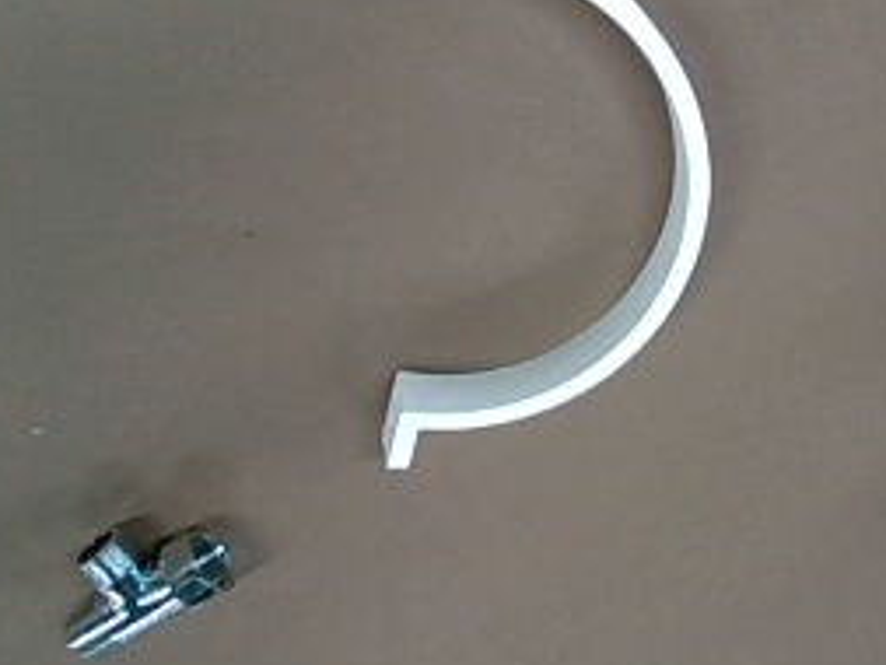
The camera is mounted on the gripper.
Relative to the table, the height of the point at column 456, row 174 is 0.0 inches.
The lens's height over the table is 16.6 inches.
